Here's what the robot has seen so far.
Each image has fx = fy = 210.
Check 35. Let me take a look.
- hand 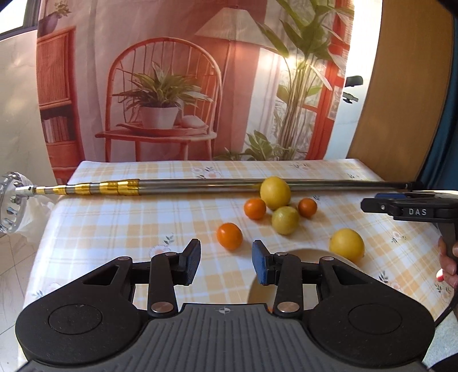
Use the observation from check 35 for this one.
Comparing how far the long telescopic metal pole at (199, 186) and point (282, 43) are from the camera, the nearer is the long telescopic metal pole at (199, 186).
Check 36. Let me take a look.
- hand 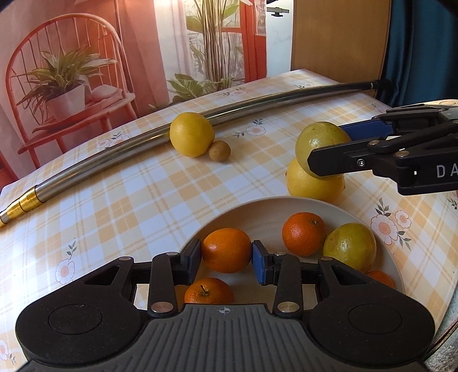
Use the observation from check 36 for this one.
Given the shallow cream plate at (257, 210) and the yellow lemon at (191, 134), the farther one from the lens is the yellow lemon.
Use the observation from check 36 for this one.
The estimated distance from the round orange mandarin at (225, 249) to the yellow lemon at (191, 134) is 0.16 m.
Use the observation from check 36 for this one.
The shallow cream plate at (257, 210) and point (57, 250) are 0.23 m apart.
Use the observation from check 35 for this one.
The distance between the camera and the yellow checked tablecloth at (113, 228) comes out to 0.31 m.
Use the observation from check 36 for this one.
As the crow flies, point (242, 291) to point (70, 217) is 0.23 m.
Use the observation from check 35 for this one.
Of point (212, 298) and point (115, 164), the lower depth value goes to point (212, 298).
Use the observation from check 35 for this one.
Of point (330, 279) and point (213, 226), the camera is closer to point (330, 279).
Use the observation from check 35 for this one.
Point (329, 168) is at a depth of 0.59 m.
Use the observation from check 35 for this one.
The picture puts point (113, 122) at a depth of 0.69 m.
